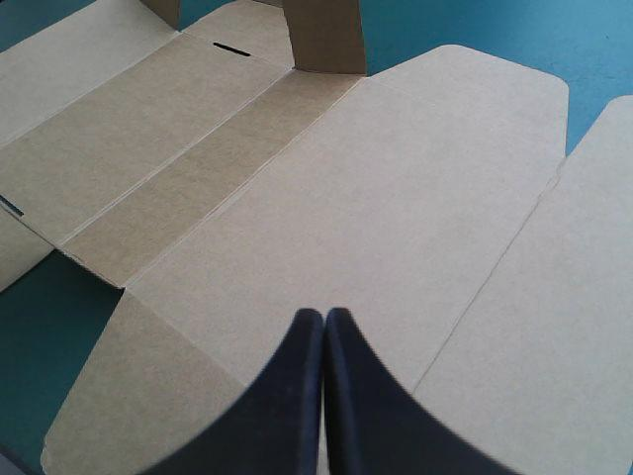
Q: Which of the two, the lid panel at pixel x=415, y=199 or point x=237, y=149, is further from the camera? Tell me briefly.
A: I think point x=237, y=149.
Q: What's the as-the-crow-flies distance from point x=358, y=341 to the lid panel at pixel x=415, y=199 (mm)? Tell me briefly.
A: I get 274 millimetres.
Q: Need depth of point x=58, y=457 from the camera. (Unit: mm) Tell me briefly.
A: It's about 264 millimetres away.
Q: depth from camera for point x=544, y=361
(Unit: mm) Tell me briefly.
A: It's 273 millimetres away.
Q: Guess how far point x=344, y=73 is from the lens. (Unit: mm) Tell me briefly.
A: The depth is 486 millimetres.
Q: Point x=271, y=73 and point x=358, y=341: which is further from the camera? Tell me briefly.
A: point x=271, y=73
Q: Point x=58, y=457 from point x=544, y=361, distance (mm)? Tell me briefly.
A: It's about 269 millimetres.
